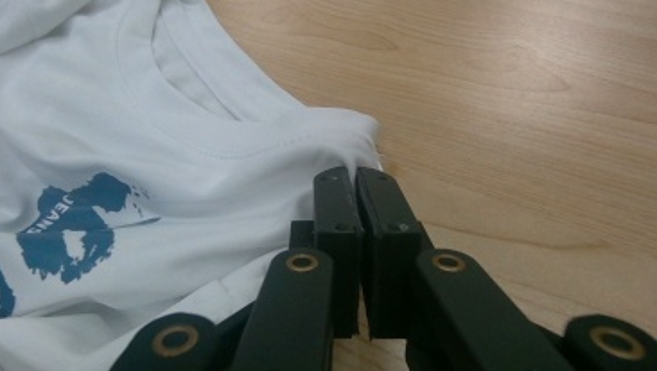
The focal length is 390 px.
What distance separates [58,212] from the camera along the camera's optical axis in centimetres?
11.2

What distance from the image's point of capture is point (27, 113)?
0.141 metres

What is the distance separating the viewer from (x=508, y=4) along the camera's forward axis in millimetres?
176

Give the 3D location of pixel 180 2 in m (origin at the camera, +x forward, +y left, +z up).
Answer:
(0.180, 0.070, 0.087)

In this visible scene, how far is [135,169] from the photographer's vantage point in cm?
11.7

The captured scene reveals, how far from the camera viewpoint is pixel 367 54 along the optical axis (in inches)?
6.42

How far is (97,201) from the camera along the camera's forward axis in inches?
4.49

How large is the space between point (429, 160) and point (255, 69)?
0.078 meters

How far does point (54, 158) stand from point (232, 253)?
0.071m

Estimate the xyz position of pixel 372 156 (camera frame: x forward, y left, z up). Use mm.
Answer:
(120, -13, 9)

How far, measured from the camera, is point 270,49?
16.7 centimetres

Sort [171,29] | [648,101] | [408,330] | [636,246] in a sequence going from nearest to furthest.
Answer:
[408,330]
[636,246]
[648,101]
[171,29]

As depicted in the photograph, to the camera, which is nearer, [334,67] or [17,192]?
[17,192]

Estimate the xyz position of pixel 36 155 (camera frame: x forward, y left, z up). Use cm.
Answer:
(12.0, 9.2, 1.0)

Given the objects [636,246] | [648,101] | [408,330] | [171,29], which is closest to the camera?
[408,330]

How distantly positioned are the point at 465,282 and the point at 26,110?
6.42 inches

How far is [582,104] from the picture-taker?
0.475 ft

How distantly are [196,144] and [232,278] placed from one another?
5.2 centimetres

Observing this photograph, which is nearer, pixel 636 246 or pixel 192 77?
pixel 636 246

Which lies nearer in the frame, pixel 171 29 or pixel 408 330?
pixel 408 330

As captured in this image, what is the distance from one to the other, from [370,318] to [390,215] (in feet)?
0.066

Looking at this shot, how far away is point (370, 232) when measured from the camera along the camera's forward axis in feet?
0.254

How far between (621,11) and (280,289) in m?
0.196
